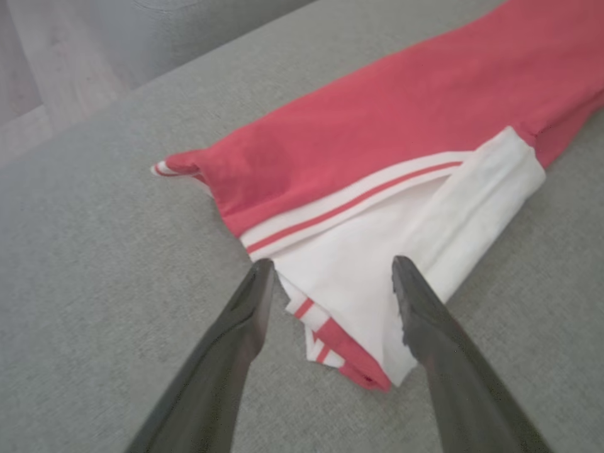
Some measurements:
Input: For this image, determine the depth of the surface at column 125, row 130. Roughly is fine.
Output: 25 cm
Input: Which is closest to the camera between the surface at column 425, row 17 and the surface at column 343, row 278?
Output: the surface at column 343, row 278
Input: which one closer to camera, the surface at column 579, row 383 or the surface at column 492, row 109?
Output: the surface at column 579, row 383
